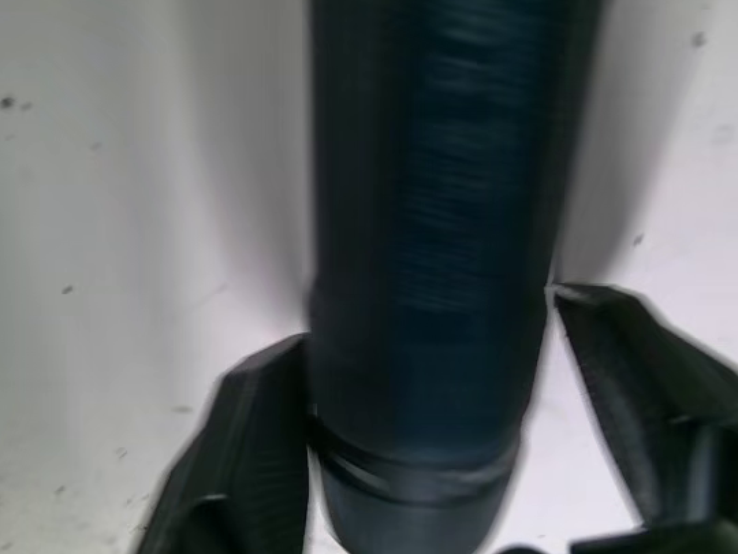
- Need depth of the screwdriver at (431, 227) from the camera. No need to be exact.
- 0.07m
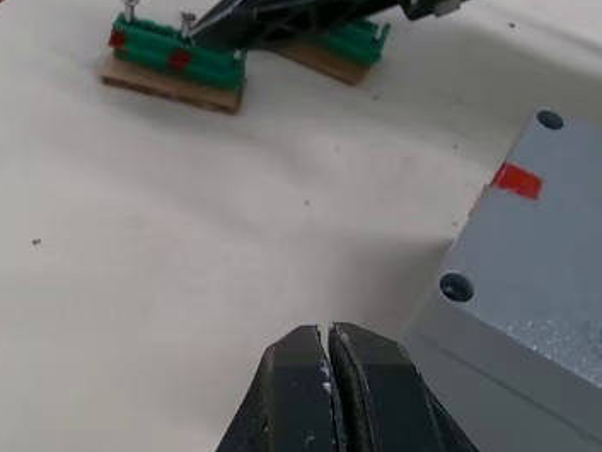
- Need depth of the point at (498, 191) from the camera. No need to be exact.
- 0.16m
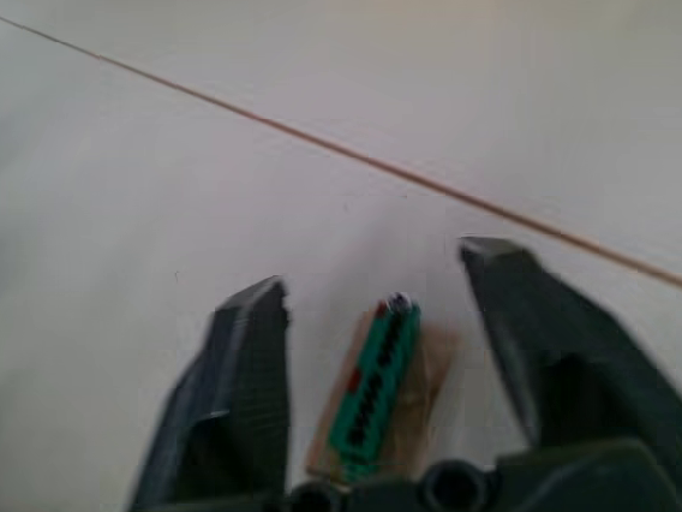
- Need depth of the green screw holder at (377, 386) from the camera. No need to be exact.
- 0.12m
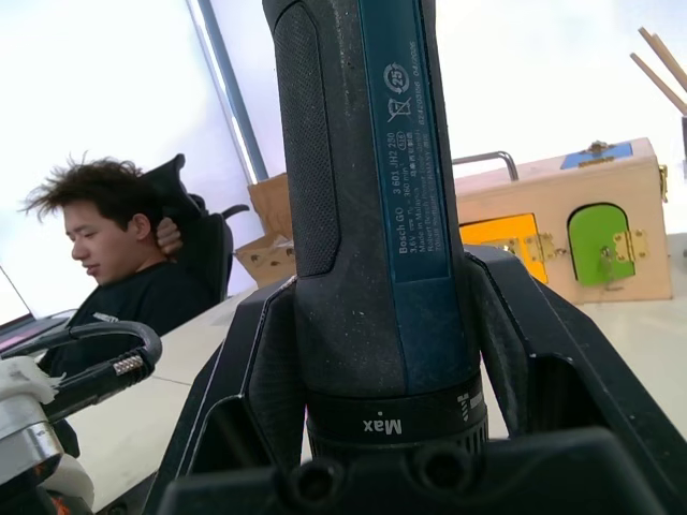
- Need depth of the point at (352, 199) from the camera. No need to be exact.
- 0.08m
